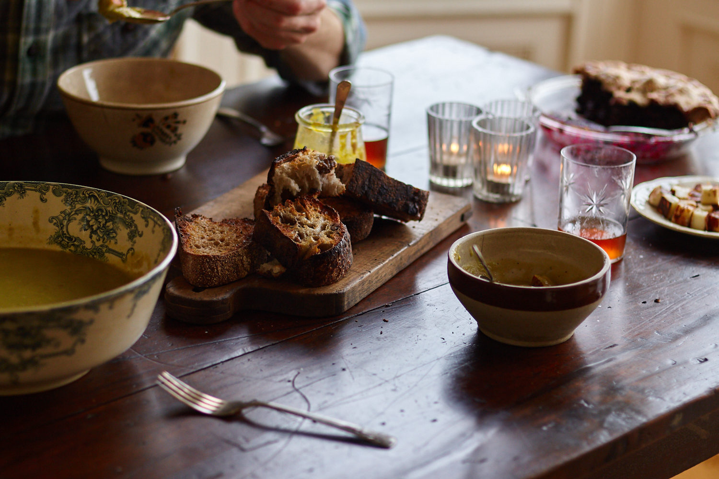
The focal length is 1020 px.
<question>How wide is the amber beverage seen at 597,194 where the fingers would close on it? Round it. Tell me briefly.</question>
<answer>My estimate is 0.06 m.</answer>
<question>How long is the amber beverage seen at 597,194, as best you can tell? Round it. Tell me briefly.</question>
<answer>It comes to about 0.10 m.</answer>
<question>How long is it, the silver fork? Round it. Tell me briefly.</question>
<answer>0.17 m, roughly.</answer>
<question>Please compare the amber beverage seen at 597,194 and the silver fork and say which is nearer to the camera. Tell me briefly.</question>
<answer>The closer one is the silver fork.</answer>
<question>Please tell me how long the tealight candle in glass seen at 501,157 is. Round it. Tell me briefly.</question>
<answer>Around 0.08 m long.</answer>
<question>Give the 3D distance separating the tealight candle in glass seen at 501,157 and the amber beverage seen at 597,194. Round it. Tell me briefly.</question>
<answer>My estimate is 0.12 m.</answer>
